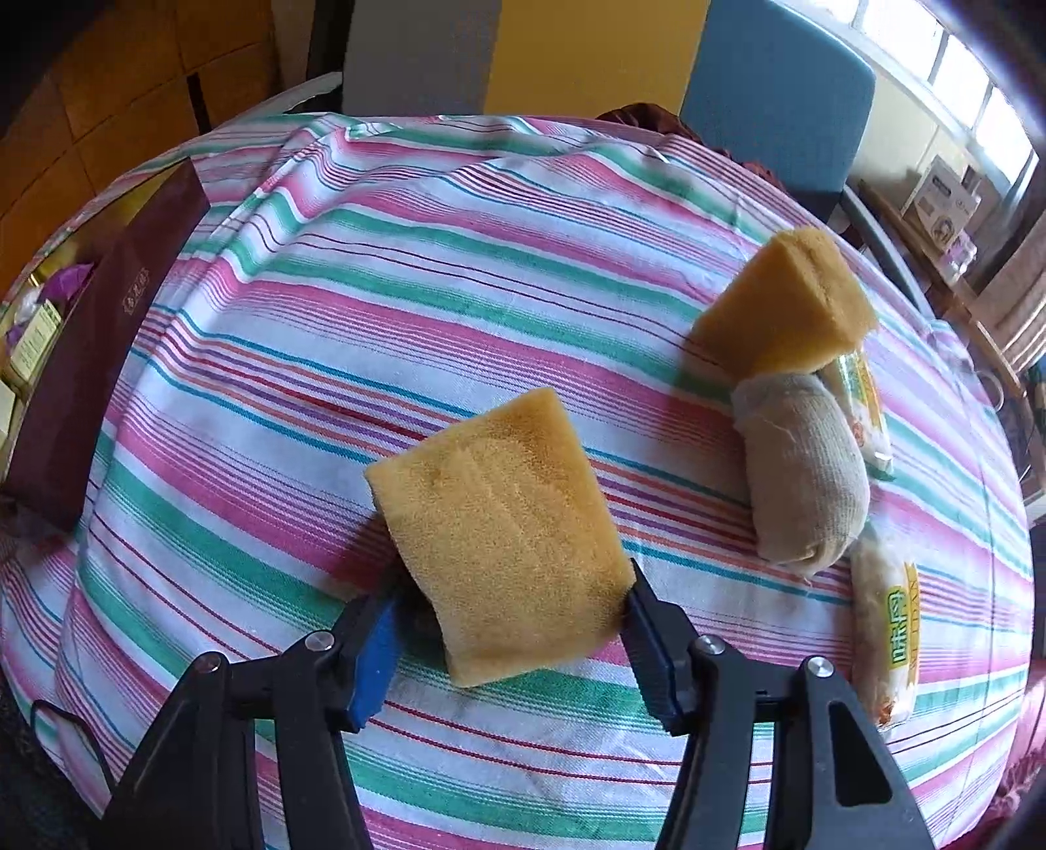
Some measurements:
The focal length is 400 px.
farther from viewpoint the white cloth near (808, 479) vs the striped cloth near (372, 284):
The striped cloth.
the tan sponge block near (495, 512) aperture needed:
5.1 cm.
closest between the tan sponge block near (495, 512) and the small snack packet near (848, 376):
The tan sponge block.
